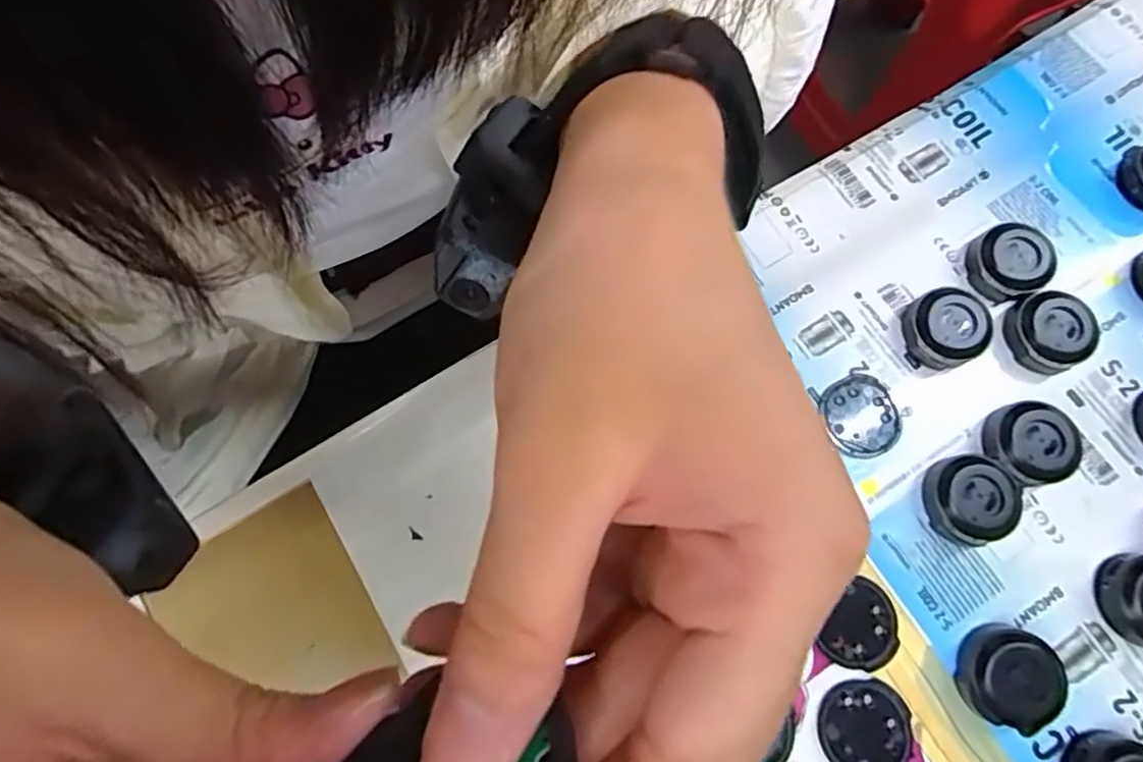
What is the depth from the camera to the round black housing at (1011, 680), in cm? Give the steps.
Edges: (954, 681), (1068, 681)
True size parallel to the image plane: about 3.7 cm
Size in the image = 1068 - 954 = 114 px
Focal length: about 670 px
Distance from the camera = focal length * true size / size in the image = 670 * 3.7 / 114 = 21.7 cm
